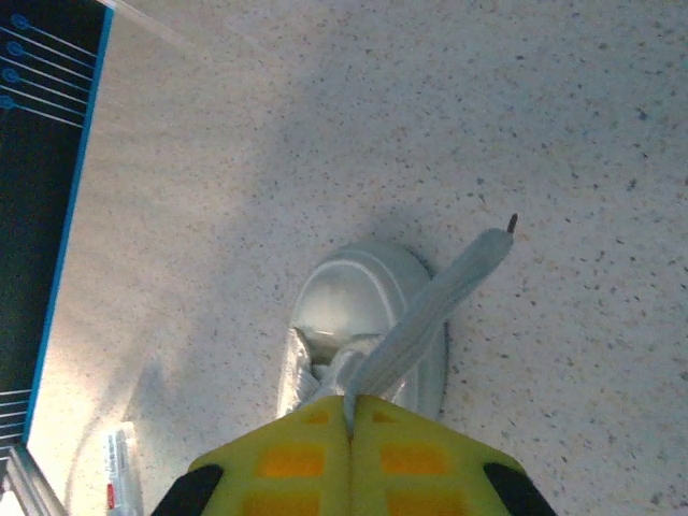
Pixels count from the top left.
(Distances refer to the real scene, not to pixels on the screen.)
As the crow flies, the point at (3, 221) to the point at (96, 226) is 175 mm.
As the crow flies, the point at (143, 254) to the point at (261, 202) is 199 mm.
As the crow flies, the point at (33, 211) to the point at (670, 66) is 766 mm.
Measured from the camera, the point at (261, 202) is 351 mm away.
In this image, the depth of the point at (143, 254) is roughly 467 mm.
